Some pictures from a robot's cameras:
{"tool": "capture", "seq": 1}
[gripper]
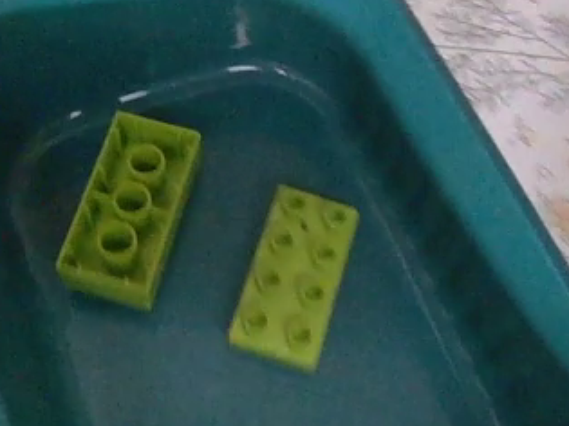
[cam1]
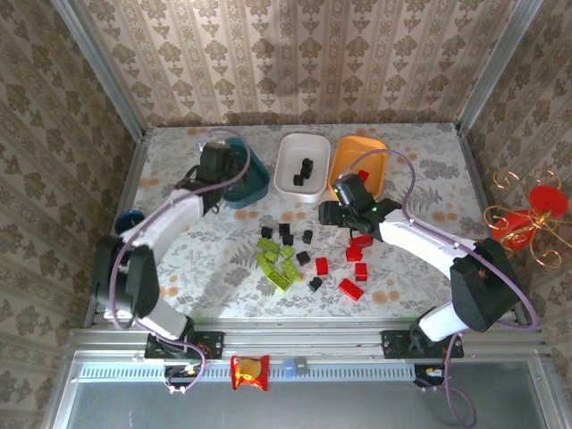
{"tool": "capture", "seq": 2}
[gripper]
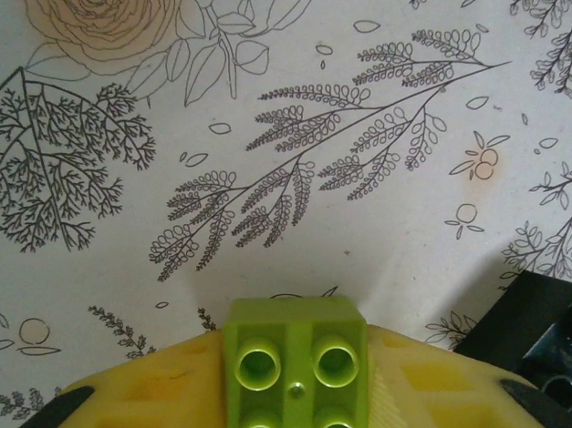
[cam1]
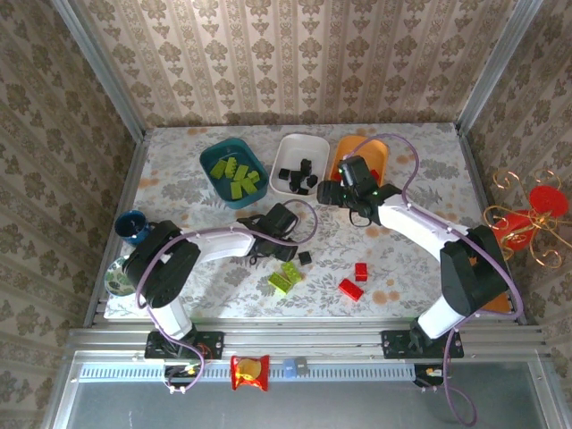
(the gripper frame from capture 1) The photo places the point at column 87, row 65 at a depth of 10.3 in.
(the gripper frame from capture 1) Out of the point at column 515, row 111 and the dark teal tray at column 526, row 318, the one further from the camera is the point at column 515, row 111.
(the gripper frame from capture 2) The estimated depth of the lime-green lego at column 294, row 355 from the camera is 2.9 in.
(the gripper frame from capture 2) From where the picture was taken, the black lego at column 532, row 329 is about 3.2 in away.
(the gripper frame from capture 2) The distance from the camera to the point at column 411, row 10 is 3.8 in.
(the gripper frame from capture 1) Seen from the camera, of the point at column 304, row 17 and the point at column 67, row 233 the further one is the point at column 304, row 17.
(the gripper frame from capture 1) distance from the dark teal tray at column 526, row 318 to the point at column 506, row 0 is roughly 7.2 in
